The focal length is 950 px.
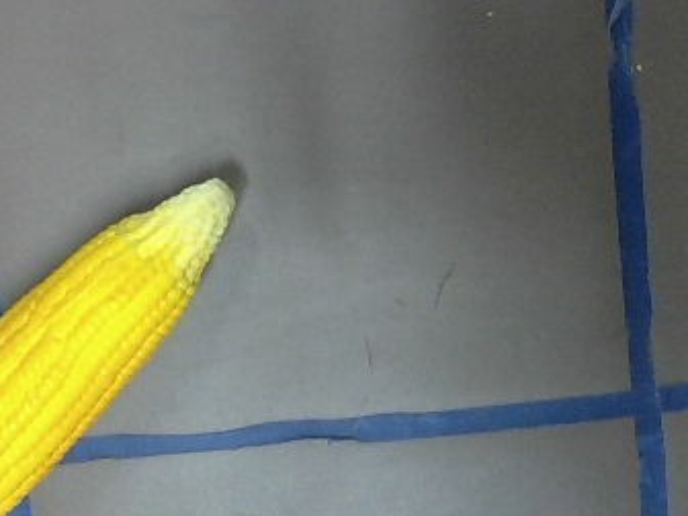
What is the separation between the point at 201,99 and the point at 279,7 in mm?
43

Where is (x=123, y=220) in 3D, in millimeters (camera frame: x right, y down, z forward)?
(-78, -13, 336)

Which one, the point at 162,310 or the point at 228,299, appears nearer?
the point at 162,310

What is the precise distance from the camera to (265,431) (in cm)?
36.3

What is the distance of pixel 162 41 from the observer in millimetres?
343

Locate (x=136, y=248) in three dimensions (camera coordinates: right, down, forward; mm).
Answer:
(-70, -3, 321)

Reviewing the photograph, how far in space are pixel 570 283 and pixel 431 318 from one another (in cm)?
5.3

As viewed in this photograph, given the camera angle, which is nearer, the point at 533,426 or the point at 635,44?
the point at 635,44

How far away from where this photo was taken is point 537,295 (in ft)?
1.15

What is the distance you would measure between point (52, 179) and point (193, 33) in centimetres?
7.5

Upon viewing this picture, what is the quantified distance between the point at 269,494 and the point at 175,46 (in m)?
0.17

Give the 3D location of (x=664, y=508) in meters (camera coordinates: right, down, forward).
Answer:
(0.122, 0.095, 0.361)

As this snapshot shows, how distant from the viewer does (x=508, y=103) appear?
1.121 ft

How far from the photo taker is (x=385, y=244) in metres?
0.35

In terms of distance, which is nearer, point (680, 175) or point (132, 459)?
point (680, 175)

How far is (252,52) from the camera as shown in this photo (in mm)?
342

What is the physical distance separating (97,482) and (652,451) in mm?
213

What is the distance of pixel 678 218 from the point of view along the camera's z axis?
1.132ft

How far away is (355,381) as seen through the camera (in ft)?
1.18

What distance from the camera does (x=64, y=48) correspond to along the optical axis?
345mm

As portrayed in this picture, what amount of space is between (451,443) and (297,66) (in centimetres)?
15.2
